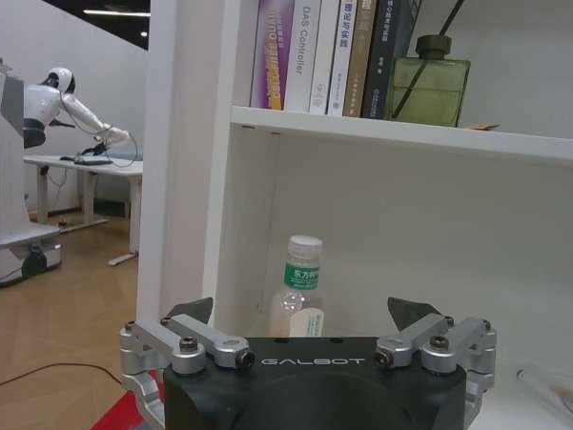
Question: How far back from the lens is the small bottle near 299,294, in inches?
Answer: 17.2

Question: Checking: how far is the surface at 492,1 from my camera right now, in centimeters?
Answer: 54.2

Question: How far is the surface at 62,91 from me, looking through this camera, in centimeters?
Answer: 250.7

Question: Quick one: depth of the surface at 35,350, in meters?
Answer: 1.677

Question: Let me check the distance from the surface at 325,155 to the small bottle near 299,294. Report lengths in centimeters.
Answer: 27.1

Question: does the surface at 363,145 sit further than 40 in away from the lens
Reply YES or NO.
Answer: NO

